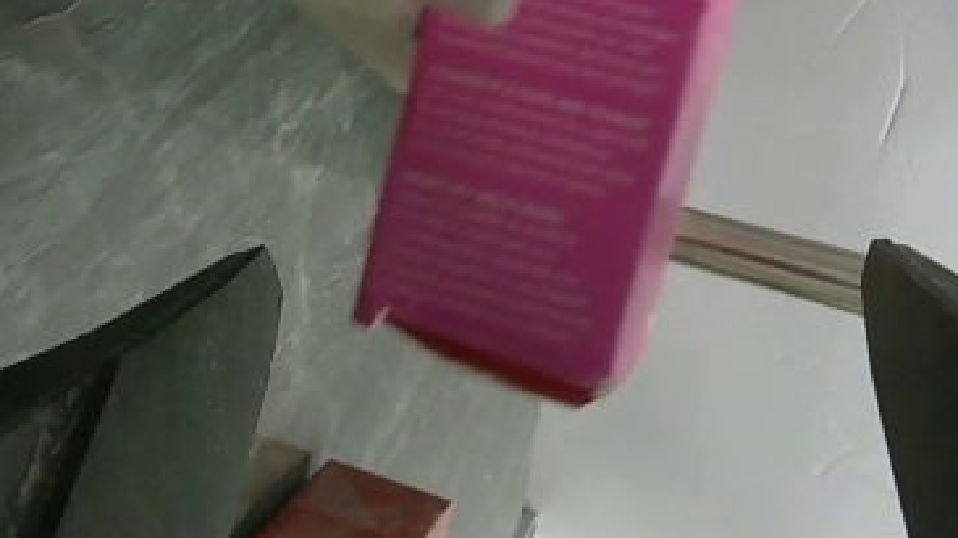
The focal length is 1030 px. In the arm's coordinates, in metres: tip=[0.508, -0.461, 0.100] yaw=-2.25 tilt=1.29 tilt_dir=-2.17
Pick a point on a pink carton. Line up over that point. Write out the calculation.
Pink carton: at (549, 127)
Where the gripper would land: (79, 158)
Offset right in the picture ≈ -0.011 m (as if seen from straight overhead; perspective puts the point's pixel right of the landing spot)
Offset up in the picture ≈ 0.041 m
Picture right, in the arm's axes = (cos(yaw), sin(yaw)) = (cos(-2.25), sin(-2.25)) = (-0.628, -0.778)
Picture up, in the arm's axes = (-sin(yaw), cos(yaw)) = (0.778, -0.628)
Move = offset right · picture right + offset up · picture up = -0.011 · (-0.628, -0.778) + 0.041 · (0.778, -0.628) = (0.039, -0.017) m
New position = tip + move = (0.508, -0.461) + (0.039, -0.017) = (0.547, -0.478) m
Length of the move = √(0.039² + (-0.017)²) = 0.043 m
Lined up to begin with (within 0.02 m)? 0.043 ≥ 0.02, so no
